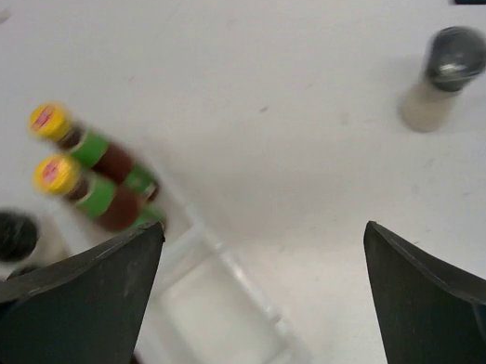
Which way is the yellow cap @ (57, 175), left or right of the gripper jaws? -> Left
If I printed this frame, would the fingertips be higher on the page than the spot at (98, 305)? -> Yes
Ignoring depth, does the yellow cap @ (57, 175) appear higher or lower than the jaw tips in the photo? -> Higher
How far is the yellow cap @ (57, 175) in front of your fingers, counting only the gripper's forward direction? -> Roughly 111 mm
